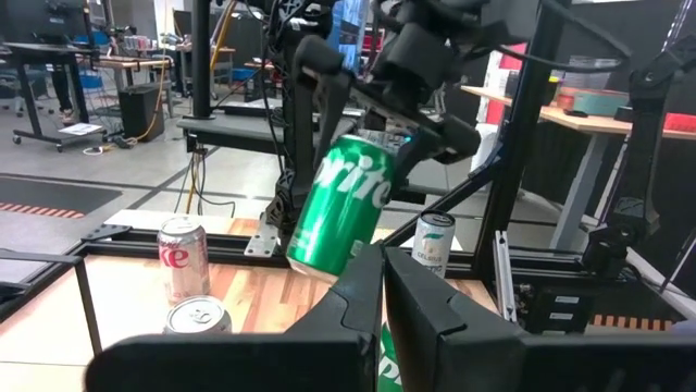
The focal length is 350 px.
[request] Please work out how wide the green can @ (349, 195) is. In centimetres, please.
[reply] 6.1 cm
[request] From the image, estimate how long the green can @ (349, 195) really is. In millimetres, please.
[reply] 118 mm
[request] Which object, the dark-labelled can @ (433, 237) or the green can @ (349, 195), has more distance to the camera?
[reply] the dark-labelled can
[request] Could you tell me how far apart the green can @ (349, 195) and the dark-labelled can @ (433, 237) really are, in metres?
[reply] 0.276 m
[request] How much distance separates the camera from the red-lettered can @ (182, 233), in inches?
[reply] 19.5 in
